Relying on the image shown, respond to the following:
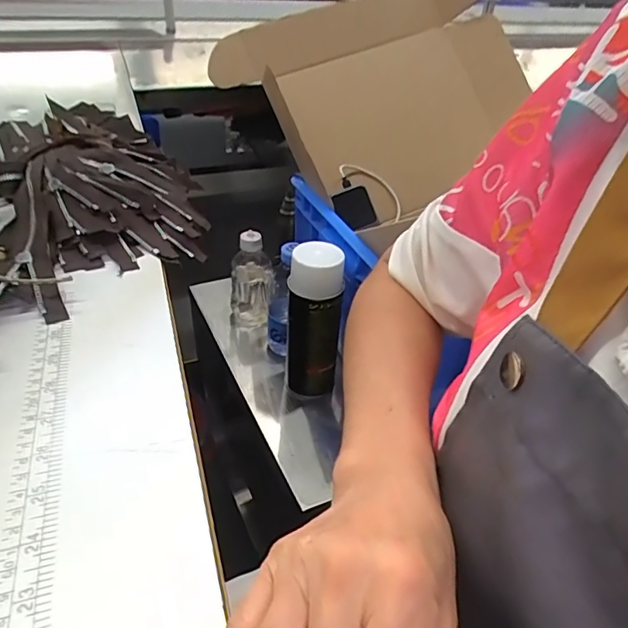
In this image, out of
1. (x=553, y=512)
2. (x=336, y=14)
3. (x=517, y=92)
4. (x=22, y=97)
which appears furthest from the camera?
(x=22, y=97)

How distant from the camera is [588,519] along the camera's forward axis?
160 millimetres

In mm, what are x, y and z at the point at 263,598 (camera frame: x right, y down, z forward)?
(-18, 100, 179)

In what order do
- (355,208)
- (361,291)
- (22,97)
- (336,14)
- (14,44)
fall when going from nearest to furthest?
(361,291), (355,208), (336,14), (14,44), (22,97)

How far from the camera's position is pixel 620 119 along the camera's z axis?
20.3 centimetres

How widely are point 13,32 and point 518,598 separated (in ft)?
3.52

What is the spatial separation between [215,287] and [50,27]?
54.6 cm

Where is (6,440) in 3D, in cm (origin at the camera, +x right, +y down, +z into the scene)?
(-16.4, 6.8, 27.1)

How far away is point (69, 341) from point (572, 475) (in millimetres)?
304

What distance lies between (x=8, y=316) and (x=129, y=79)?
0.65 meters

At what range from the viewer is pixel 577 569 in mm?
161

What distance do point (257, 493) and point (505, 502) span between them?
92.7 cm

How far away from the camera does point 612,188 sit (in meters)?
0.20

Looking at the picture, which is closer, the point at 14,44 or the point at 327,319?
the point at 327,319

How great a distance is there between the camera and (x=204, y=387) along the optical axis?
1.03 m

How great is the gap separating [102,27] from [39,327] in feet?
2.65

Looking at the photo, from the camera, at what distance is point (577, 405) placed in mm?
167

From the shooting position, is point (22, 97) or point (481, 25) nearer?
point (481, 25)

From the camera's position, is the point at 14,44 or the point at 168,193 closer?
the point at 168,193

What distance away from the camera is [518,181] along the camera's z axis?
261 millimetres

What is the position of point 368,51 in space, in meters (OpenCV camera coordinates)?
(0.086, -0.414, 0.800)

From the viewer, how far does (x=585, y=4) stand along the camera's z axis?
6.184ft

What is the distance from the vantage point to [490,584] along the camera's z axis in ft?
0.65
